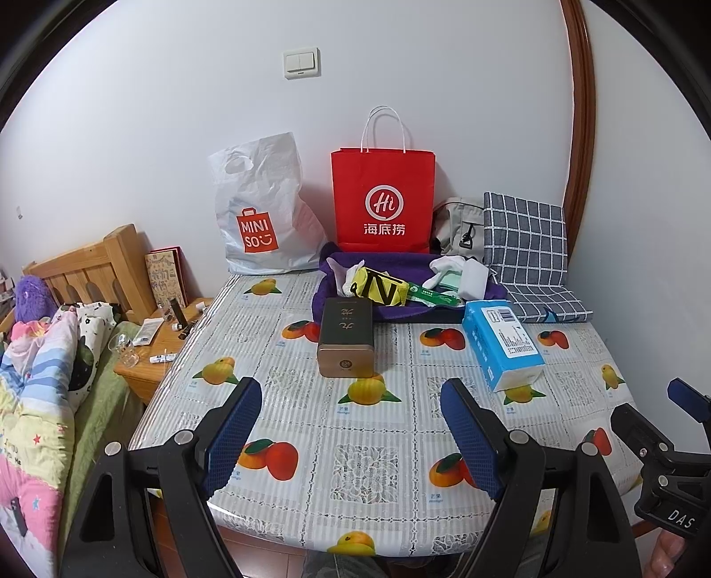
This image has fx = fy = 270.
the surface at (339, 98) distance to camera	52.7 cm
the green packet at pixel (433, 295) depth	53.7 cm
viewer distance to the fuzzy purple cloth at pixel (391, 311)	48.1 cm
lens-to-blue soft-wrapped tissue pack at pixel (502, 343) distance	37.0 cm
depth of the checked cushion at pixel (527, 249)	54.8 cm
